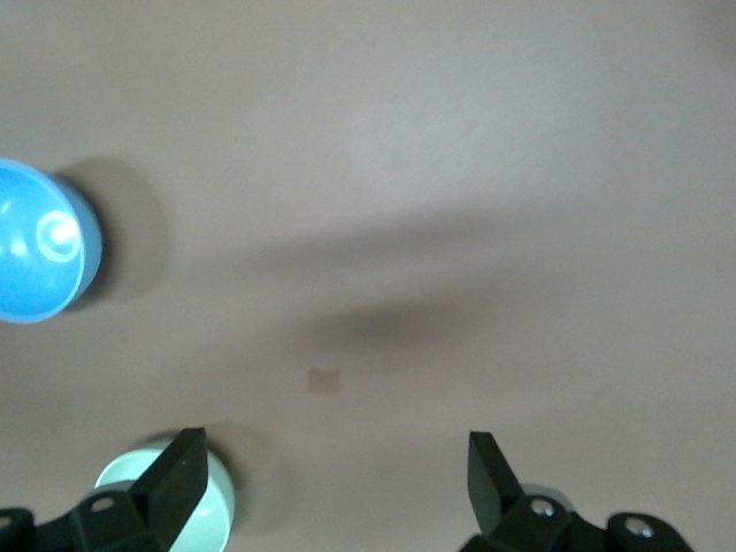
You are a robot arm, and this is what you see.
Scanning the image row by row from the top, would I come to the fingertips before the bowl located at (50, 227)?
no
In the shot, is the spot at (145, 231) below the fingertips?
no
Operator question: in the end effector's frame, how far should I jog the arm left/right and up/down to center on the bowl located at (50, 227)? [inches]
left by 11.0 inches and up by 3.1 inches
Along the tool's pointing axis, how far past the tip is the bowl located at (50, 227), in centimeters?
around 25.2 centimeters
